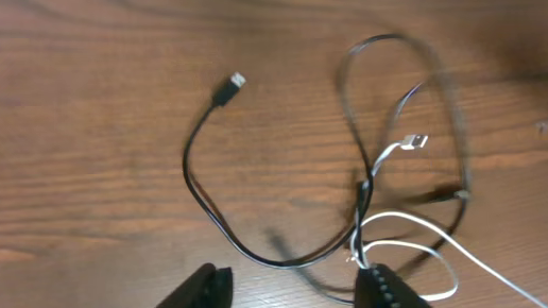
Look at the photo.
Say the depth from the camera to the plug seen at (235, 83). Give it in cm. about 35.5 cm
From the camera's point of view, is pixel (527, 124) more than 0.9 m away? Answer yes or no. no
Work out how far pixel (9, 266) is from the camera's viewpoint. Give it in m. about 0.324 m
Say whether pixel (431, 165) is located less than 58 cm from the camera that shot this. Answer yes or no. yes
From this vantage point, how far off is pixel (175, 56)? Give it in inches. about 14.1 in
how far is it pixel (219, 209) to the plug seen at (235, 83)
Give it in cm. about 12.8 cm
